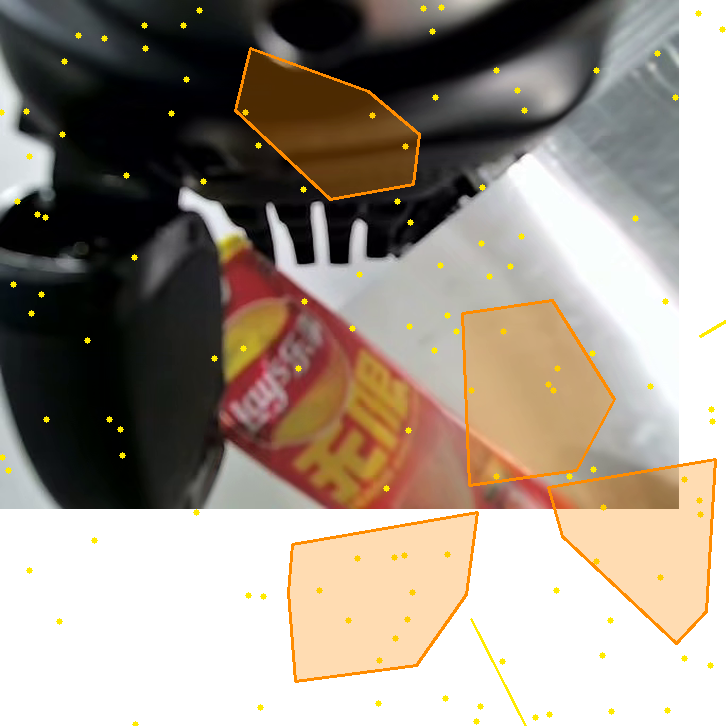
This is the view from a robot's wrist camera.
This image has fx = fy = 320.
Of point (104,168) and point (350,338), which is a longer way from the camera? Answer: point (350,338)
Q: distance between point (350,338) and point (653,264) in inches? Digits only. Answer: 7.2
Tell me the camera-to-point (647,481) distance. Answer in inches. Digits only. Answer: 4.7
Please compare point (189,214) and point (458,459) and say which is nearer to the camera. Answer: point (189,214)
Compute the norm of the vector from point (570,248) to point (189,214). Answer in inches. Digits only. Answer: 9.9
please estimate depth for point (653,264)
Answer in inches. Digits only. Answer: 7.0
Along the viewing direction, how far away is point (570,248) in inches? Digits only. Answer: 8.9
